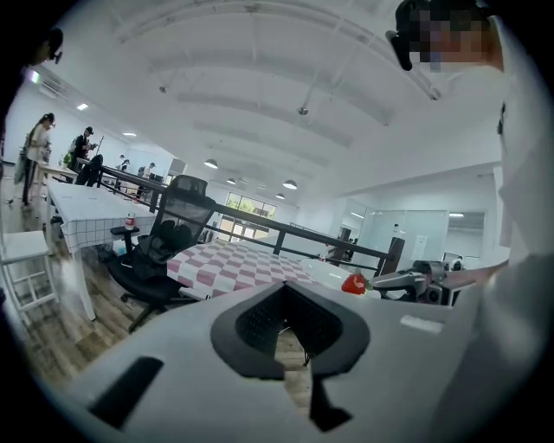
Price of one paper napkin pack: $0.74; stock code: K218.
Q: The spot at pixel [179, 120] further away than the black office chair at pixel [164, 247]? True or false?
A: True.
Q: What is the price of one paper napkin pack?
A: One paper napkin pack costs $0.74.
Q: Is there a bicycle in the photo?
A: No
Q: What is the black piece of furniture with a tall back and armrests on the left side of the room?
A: An office chair
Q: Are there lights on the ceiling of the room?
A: Yes, there are several lights on the ceiling.
